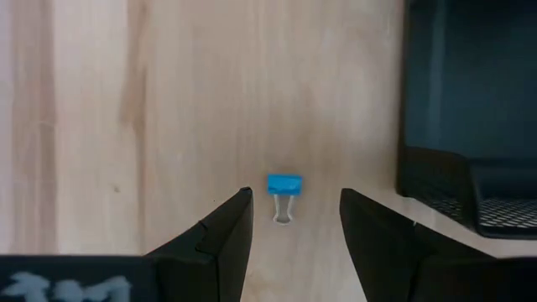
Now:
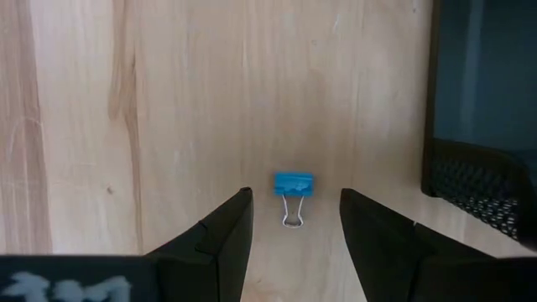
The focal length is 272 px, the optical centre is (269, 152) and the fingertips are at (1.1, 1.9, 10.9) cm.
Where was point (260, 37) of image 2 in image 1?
[257, 54]
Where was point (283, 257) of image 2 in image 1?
[273, 253]
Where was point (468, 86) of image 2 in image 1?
[434, 101]
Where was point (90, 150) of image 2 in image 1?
[99, 152]
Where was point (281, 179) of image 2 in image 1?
[273, 180]
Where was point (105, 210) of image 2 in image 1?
[110, 209]
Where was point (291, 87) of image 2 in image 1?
[283, 99]
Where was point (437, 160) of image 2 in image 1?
[409, 165]
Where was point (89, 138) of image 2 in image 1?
[99, 141]
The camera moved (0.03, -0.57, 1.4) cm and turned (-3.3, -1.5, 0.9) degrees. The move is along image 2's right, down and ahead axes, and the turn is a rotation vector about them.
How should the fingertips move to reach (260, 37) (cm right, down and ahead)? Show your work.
Same point in image 1: (257, 54)
Lens distortion: small
With the camera's turn undone = (257, 54) rotated by (3.3, 1.5, -0.9) degrees = (262, 36)
Disparity in x = 262 - 260 = 2 px, too small to triangulate
Depth by eye ≈ 10.9 cm
Right of the camera = (x - centre x) × depth / focal length = (260 - 269) × 10.9 / 272 = -0.4 cm
Down from the camera = (y - centre y) × depth / focal length = (37 - 152) × 10.9 / 272 = -4.6 cm
From the fingertips = (right, down, depth) - fingertips = (-0.4, -4.6, 10.9) - (1.1, 1.9, 10.9) = (-1.5, -6.5, 0.0) cm
Would the fingertips close on that exact spot? no
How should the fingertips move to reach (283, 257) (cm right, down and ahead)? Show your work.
Same point in image 1: (273, 253)
Lens distortion: small
With the camera's turn undone = (273, 253) rotated by (3.3, 1.5, -0.9) degrees = (281, 235)
Disparity in y = 235 - 257 = -22 px
Pixels from centre = 235 - 152 = 83 px
Depth = (focal length × move down - pixels from centre × move ahead) / disparity = (272 × (-0.57) - 83 × 1.4) / (-22) = (-155.04 - 116.2) / (-22) = -271.24 / (-22) = 12.3 cm
Right of the camera = (x - centre x) × depth / focal length = (283 - 269) × 12.3 / 272 = 0.6 cm
Down from the camera = (y - centre y) × depth / focal length = (257 - 152) × 12.3 / 272 = 4.7 cm
From the fingertips = (right, down, depth) - fingertips = (0.6, 4.7, 12.3) - (1.1, 1.9, 10.9) = (-0.5, 2.8, 1.4) cm
Would the fingertips close on that exact spot? no
